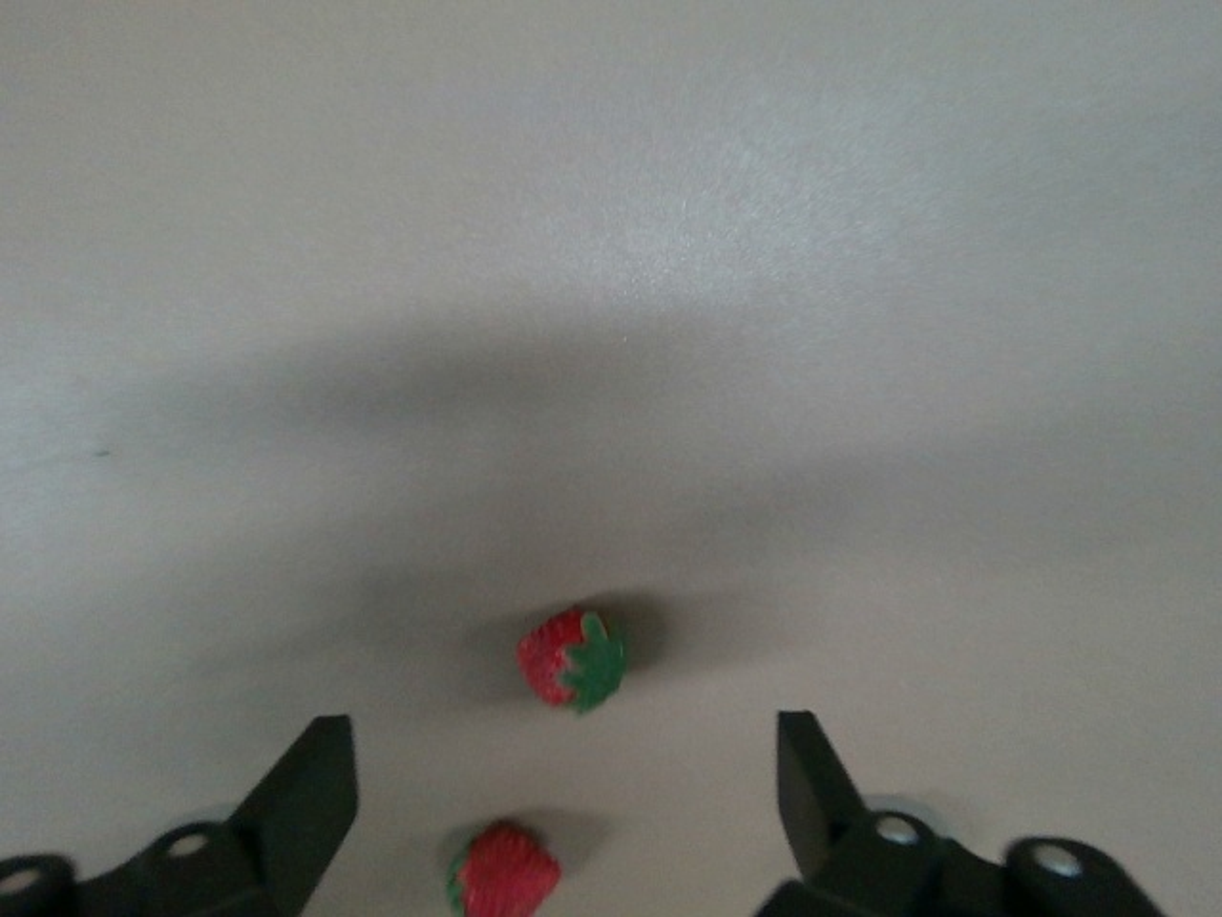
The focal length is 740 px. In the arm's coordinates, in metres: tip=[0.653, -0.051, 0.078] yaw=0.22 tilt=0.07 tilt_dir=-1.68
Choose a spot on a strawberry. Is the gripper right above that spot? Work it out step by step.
Strawberry: pixel (569, 660)
Going straight down, the gripper lands at: (586, 594)
Offset right in the image ≈ -0.005 m
Offset up in the image ≈ -0.015 m
Image right, in the arm's axes = (cos(yaw), sin(yaw)) = (cos(0.22), sin(0.22)) = (0.976, 0.218)
Image up, in the arm's axes = (-sin(yaw), cos(yaw)) = (-0.218, 0.976)
Move = offset right * image right + offset up * image up = -0.005 * (0.976, 0.218) + (-0.015) * (-0.218, 0.976) = (-0.002, -0.016) m
Goal = tip + move = (0.653, -0.051) + (-0.002, -0.016) = (0.651, -0.067) m
Length of the move = sqrt((-0.002)^2 + (-0.016)^2) = 0.016 m
Lined up (within 0.02 m)? 0.016 < 0.02, so yes
